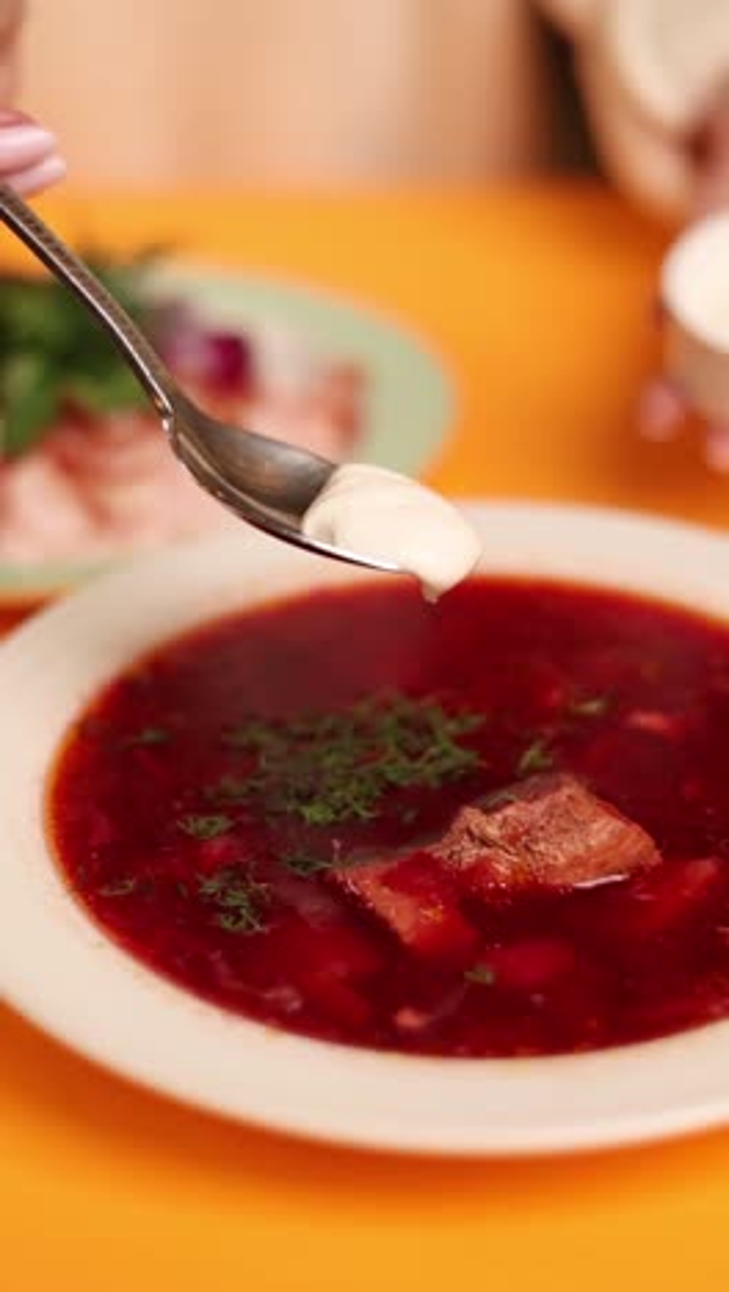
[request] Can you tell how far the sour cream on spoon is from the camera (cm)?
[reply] 72.4
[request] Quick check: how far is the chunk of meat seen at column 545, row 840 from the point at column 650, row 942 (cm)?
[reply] 3.3
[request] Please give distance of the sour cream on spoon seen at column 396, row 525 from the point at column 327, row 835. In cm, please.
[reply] 7.1
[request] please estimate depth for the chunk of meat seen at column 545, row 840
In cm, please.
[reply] 69.3
